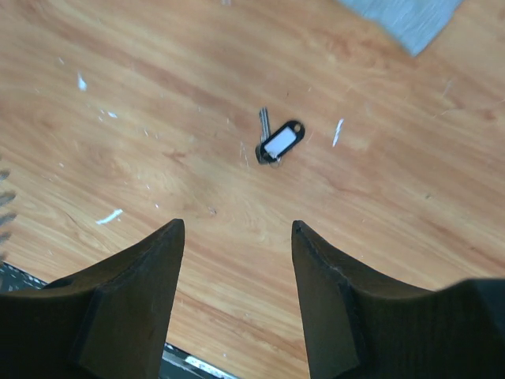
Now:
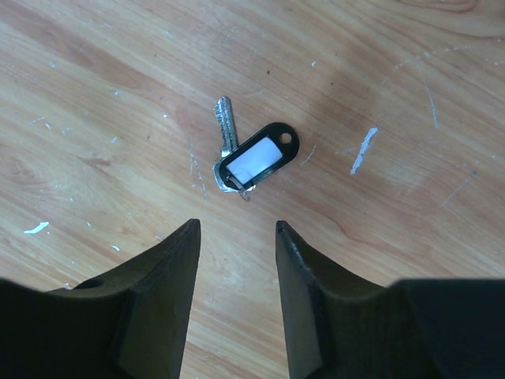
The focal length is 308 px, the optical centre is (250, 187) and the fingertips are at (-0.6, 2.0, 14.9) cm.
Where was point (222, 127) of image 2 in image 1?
[262, 124]
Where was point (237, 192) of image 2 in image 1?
[269, 164]
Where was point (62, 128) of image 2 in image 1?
[156, 134]
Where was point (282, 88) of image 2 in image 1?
[294, 102]
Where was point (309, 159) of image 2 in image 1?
[310, 139]
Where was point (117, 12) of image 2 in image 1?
[209, 67]
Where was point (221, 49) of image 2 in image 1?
[263, 83]
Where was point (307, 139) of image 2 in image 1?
[308, 128]
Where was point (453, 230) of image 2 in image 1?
[390, 174]
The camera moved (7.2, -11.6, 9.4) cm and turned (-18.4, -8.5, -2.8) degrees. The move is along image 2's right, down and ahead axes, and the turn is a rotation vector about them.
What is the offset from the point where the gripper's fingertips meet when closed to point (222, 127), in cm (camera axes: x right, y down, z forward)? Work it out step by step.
Match in image 1: (262, 124)
Lens distortion: small
With the camera's turn undone = (262, 124) rotated by (18.4, 8.5, 2.8) degrees = (320, 9)
Shift in y = 9 − 127 = -118 px
Pixels from centre = 9 − 187 = -178 px
Depth = (focal length × move down − pixels from centre × move ahead) ÷ shift = (308 × (-11.6) − (-178) × 9.4) ÷ (-118) = (-3572.8 − (-1673.2)) ÷ (-118) = -1899.6 ÷ (-118) = 16.1 cm
Right of the camera = (x − centre x) × depth ÷ focal length = (222 − 250) × 16.1 ÷ 308 = -1.5 cm
Down from the camera = (y − centre y) × depth ÷ focal length = (127 − 187) × 16.1 ÷ 308 = -3.1 cm
From the fingertips = (right, down, depth) − fingertips = (-1.5, -3.1, 16.1) − (-0.6, 2.0, 14.9) = (-0.9, -5.1, 1.2) cm
Between the fingers? no
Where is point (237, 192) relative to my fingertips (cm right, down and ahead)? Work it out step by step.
Match in image 1: (269, 164)
Lens distortion: small
With the camera's turn undone = (269, 164) rotated by (18.4, 8.5, 2.8) degrees = (323, 59)
Shift in y = 59 − 192 = -133 px
Pixels from centre = 59 − 187 = -128 px
Depth = (focal length × move down − pixels from centre × move ahead) ÷ shift = (308 × (-11.6) − (-128) × 9.4) ÷ (-133) = (-3572.8 − (-1203.2)) ÷ (-133) = -2369.6 ÷ (-133) = 17.8 cm
Right of the camera = (x − centre x) × depth ÷ focal length = (237 − 250) × 17.8 ÷ 308 = -0.8 cm
Down from the camera = (y − centre y) × depth ÷ focal length = (192 − 187) × 17.8 ÷ 308 = 0.3 cm
From the fingertips = (right, down, depth) − fingertips = (-0.8, 0.3, 17.8) − (-0.6, 2.0, 14.9) = (-0.2, -1.7, 2.9) cm
Between the fingers? no
